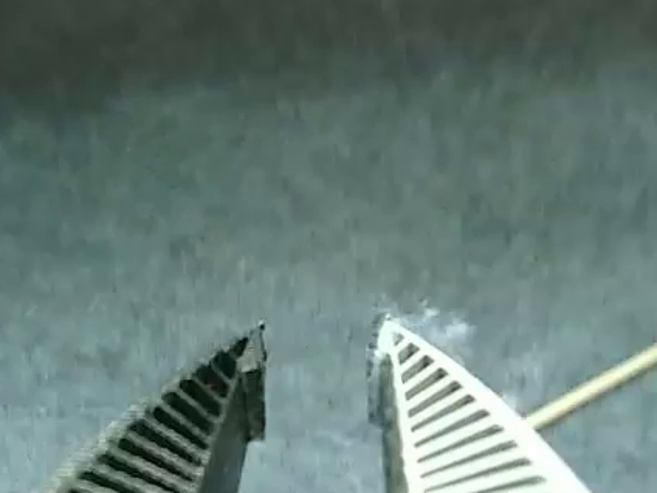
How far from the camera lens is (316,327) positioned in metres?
0.323

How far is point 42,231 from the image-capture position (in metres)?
0.367

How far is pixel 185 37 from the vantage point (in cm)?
38.9

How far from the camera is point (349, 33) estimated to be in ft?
1.213

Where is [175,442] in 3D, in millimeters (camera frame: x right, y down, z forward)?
(-23, 29, 103)

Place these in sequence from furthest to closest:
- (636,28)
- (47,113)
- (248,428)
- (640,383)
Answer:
(47,113)
(636,28)
(640,383)
(248,428)

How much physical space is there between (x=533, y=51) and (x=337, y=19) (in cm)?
10.3

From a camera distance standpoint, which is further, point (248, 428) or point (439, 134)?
point (439, 134)

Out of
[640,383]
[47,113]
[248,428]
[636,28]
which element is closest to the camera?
[248,428]

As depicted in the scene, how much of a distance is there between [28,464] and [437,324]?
20.5cm

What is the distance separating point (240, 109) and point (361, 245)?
0.334 feet

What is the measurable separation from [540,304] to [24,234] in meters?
0.263

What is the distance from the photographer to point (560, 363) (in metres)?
0.298

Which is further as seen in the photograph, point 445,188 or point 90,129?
point 90,129

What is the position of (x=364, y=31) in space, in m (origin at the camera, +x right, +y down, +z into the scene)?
(0.019, -0.113, 0.368)

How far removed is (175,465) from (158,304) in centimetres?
25.1

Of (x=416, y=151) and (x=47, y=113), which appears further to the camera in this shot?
(x=47, y=113)

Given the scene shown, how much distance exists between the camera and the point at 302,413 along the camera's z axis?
313 millimetres

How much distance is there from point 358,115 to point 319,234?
0.215 ft

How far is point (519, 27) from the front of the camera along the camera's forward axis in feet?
1.154

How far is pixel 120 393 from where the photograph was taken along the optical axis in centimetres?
33.3

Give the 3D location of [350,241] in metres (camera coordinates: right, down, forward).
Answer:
(0.011, -0.003, 0.332)

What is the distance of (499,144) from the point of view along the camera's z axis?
33.3 cm
